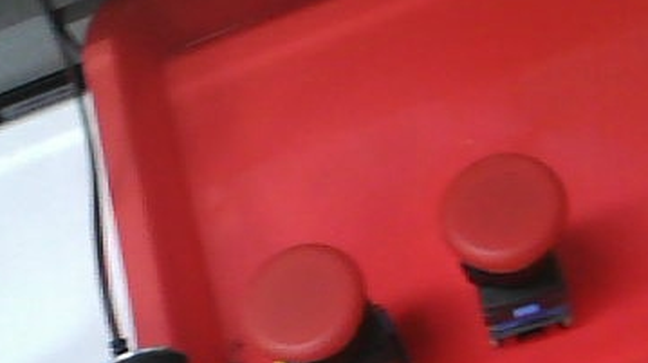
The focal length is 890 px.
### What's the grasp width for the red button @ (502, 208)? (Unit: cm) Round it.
It's about 4 cm across.

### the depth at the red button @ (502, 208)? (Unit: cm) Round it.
The camera is 27 cm from the red button @ (502, 208).

